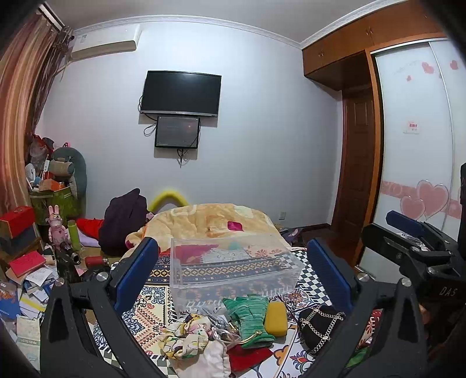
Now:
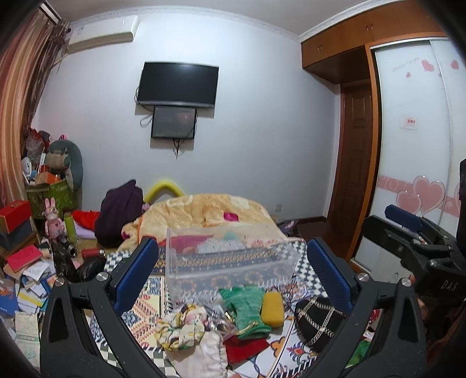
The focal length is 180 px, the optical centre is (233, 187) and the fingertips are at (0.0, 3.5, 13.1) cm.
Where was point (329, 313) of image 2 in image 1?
[332, 321]
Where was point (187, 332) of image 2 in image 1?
[191, 341]
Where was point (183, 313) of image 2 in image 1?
[187, 323]
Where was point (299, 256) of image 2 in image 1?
[303, 265]
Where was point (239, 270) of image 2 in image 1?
[244, 280]
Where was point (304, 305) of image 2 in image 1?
[307, 314]
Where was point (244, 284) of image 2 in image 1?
[248, 294]
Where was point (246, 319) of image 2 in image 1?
[250, 329]
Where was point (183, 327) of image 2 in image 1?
[187, 336]
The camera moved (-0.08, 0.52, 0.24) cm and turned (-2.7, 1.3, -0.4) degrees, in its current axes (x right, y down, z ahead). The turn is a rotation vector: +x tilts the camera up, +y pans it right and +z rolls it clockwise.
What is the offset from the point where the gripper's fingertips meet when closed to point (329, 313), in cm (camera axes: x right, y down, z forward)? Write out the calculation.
Same point in image 1: (332, 321)
Lens distortion: too large to triangulate
Estimated depth ≈ 22.3 cm
Right of the camera ≈ 16.9 cm
Down from the camera ≈ 22.1 cm
Offset = (right, down, depth) − fingertips = (16.9, 22.1, 22.3) − (0.0, 3.5, 13.1) = (16.9, 18.6, 9.2) cm
If I closed now, would that point be between the fingertips? no
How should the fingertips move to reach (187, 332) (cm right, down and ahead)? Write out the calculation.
Same point in image 1: (191, 341)
Lens distortion: too large to triangulate
Estimated depth ≈ 16.0 cm
Right of the camera ≈ -5.6 cm
Down from the camera ≈ 17.7 cm
Offset = (right, down, depth) − fingertips = (-5.6, 17.7, 16.0) − (0.0, 3.5, 13.1) = (-5.6, 14.2, 2.9) cm
If I closed now, would that point be between the fingertips? no
